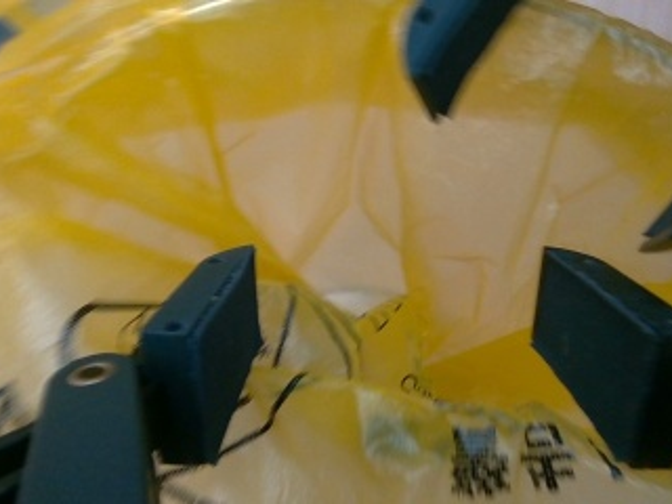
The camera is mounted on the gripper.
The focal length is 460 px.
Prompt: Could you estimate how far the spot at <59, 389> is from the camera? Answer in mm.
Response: 50 mm

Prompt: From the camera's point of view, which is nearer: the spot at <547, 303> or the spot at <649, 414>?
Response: The spot at <649, 414>

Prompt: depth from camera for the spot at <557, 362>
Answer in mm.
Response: 72 mm

